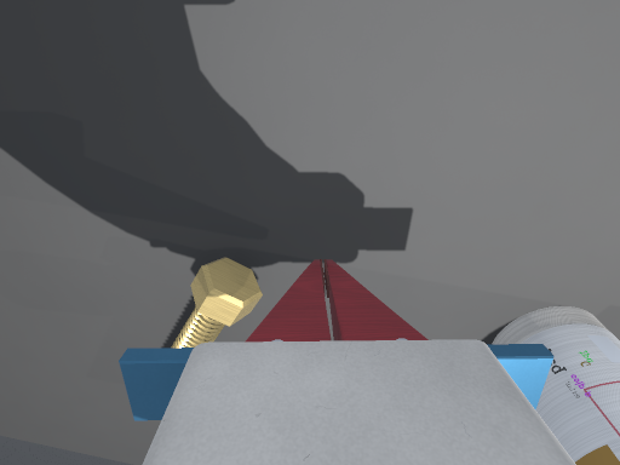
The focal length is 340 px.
depth of the bolt located at (219, 300):
16.6 cm
point (102, 254) camera range:
19.1 cm
which farther point (222, 82) vs point (434, 247):
Point (434, 247)
depth excess of point (11, 440) over point (498, 125):
165.6 cm
camera-to-point (616, 264) distance:
19.0 cm
Distance (the bolt located at (219, 300), point (222, 82)):
10.1 cm
depth of point (135, 158):
16.3 cm
